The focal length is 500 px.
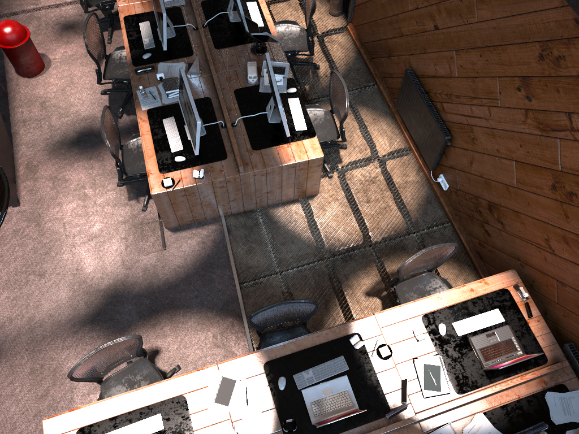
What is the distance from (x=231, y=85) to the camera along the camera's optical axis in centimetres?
547

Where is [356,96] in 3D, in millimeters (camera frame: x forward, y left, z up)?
(6404, -856, 1535)

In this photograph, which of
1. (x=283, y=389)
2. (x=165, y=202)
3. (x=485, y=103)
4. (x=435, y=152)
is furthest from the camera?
(x=435, y=152)

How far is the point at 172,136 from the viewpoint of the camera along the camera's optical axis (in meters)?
5.10

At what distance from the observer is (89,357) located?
12.4 ft

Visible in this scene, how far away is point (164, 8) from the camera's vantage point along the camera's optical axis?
5221mm

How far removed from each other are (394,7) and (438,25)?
0.93m

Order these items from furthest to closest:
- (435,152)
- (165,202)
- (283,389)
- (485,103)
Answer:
(435,152) → (165,202) → (485,103) → (283,389)

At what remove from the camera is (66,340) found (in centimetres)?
485

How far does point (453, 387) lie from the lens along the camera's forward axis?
4.00 meters

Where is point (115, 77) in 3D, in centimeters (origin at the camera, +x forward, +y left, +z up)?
(583, 202, 162)

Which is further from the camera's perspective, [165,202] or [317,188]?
[317,188]

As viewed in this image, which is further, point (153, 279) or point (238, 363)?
point (153, 279)

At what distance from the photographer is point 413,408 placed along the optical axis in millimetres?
3919

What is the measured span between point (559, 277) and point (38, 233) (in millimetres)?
5079

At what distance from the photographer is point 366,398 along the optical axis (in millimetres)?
3941

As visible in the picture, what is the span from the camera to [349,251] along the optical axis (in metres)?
5.37

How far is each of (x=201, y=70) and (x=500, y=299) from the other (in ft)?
12.6

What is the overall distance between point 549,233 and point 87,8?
19.4ft

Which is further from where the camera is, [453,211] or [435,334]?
[453,211]

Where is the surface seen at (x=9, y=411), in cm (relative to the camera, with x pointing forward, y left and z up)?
(453, 253, -175)

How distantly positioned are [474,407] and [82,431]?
9.90ft

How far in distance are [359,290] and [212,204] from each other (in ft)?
5.82
